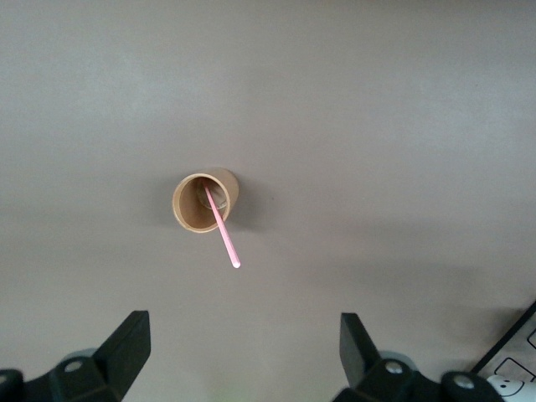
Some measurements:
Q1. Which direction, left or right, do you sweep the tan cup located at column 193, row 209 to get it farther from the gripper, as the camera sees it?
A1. left

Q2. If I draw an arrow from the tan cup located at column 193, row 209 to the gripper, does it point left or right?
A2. right

